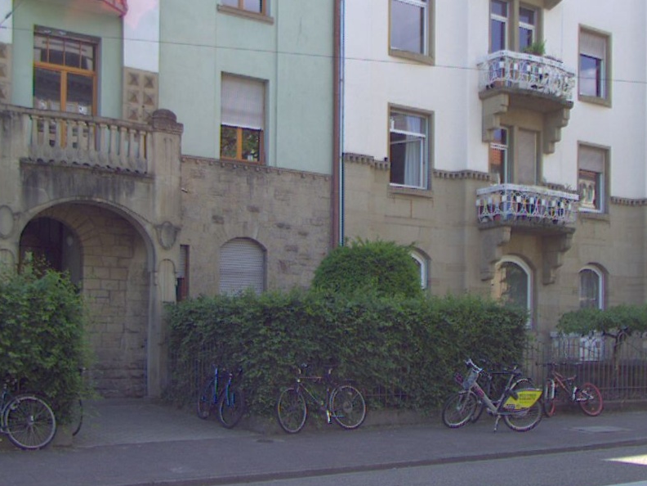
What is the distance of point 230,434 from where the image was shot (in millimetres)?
10951

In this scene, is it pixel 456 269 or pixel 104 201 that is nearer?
pixel 104 201

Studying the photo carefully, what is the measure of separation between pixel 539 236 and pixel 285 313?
13.5m

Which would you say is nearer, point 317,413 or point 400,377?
point 317,413

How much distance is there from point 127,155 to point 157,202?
99cm

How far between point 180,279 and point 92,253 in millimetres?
2400

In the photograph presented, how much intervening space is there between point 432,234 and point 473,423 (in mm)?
9727

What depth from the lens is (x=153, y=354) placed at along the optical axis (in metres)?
15.2

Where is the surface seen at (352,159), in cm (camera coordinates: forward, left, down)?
(2061, -68, -198)

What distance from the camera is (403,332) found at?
13555 millimetres

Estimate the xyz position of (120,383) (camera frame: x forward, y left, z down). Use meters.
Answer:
(16.26, 4.22, 2.79)

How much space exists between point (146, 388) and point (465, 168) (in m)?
11.3

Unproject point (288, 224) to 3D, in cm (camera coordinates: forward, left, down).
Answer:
(1964, 86, -42)

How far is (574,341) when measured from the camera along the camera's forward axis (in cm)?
2541

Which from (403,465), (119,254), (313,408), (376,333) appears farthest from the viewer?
(119,254)

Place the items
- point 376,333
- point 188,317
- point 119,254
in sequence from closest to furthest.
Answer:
1. point 376,333
2. point 188,317
3. point 119,254

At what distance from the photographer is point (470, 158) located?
897 inches

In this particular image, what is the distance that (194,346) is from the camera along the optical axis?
13886mm

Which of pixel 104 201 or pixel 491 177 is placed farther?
pixel 491 177

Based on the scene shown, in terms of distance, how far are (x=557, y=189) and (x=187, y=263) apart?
1091 cm

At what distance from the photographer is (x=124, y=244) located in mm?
16655

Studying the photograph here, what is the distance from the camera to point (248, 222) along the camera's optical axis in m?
19.0

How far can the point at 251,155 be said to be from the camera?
19.5 meters
